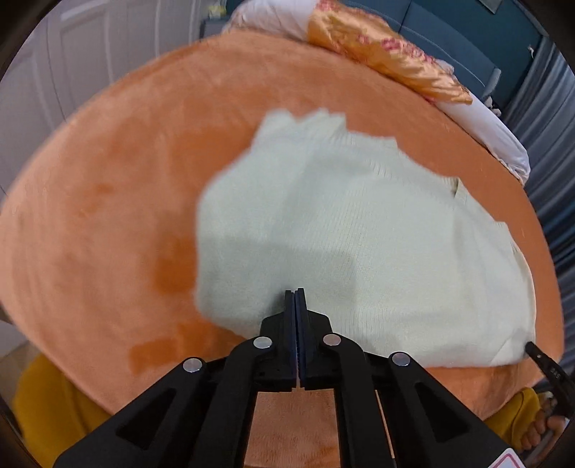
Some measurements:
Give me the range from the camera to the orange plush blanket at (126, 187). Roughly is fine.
It's 6in away.
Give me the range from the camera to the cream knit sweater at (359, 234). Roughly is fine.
It's 6in away.
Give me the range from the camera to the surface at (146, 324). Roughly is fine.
It's 4in away.
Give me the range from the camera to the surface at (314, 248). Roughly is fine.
It's 6in away.
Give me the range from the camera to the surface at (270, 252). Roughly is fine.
It's 5in away.
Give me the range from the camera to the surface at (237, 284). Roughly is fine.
It's 5in away.
